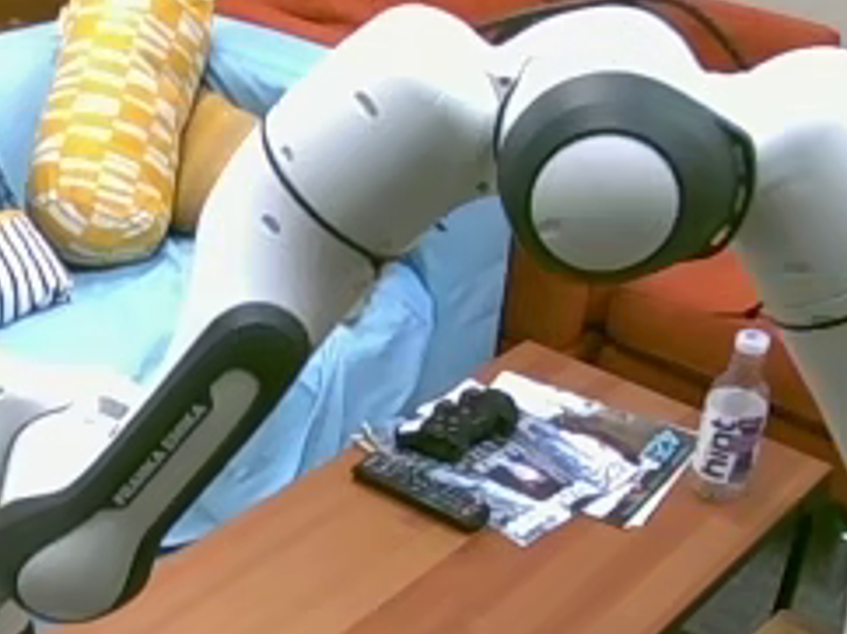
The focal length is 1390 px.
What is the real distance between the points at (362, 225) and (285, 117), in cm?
7.4
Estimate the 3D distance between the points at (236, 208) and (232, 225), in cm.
1.0
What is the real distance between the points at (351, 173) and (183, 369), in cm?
14.2
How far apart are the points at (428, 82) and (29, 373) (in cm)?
31.8
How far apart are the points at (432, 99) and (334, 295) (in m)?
0.120
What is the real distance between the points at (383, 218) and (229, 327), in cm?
10.3
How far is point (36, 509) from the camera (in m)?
0.819
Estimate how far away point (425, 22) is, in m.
0.726
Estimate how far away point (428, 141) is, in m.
0.736
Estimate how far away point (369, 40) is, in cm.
73.8
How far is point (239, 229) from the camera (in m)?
0.770
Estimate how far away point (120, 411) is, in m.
0.890
